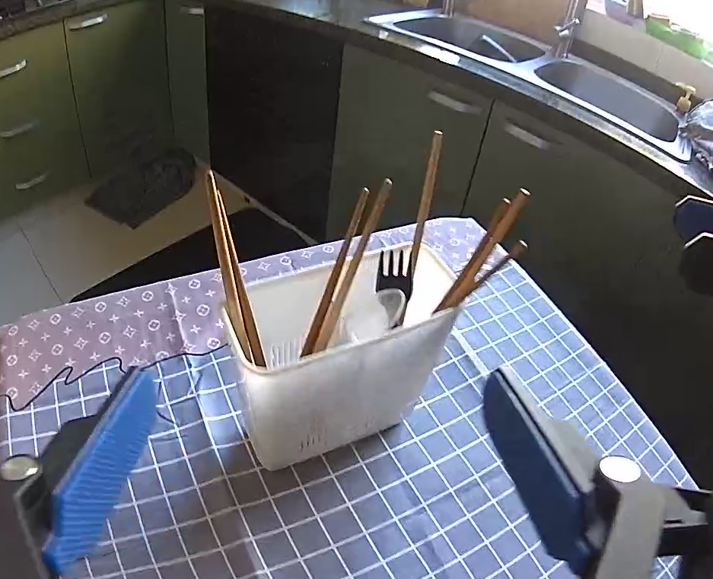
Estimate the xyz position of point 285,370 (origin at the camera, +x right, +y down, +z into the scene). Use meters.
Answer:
(-0.036, 0.042, 0.237)

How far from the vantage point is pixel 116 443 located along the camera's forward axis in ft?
0.292

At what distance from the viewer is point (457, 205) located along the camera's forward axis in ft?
3.426

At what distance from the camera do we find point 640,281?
80.6cm

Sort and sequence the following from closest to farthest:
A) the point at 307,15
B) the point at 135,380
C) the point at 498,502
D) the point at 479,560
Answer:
the point at 135,380 → the point at 479,560 → the point at 498,502 → the point at 307,15

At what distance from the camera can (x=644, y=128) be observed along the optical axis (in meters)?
0.950

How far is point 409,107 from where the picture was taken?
0.985m

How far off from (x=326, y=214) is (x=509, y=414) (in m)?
1.332

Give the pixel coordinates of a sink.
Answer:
(529, 50)

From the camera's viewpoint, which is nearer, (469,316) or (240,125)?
(469,316)

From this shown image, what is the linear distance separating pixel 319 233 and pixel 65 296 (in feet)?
2.832

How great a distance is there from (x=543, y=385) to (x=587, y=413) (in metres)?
0.056

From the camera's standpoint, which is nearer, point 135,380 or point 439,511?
point 135,380

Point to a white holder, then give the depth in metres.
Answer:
(348,361), 0.260 metres

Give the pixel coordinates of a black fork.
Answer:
[393,277]

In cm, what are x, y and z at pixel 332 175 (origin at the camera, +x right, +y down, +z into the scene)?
(-6.7, -32.0, 128.8)

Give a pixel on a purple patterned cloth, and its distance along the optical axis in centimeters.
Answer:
(140, 324), 43.0 centimeters

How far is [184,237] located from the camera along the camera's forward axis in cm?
156.6

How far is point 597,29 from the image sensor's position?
1053 millimetres

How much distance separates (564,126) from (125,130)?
157.1 centimetres

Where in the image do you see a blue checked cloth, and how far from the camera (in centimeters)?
(322, 551), 30.9 centimeters

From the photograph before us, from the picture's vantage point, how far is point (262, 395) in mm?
250
